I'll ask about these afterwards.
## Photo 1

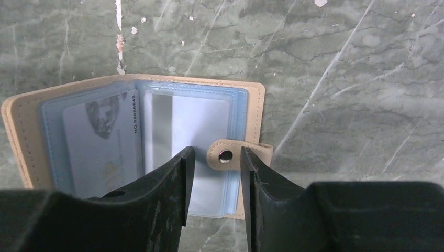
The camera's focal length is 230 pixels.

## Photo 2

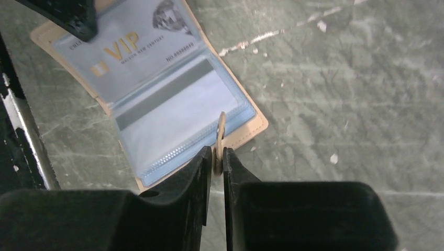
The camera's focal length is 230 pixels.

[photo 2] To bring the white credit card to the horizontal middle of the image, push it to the right.
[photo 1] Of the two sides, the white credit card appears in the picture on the left.
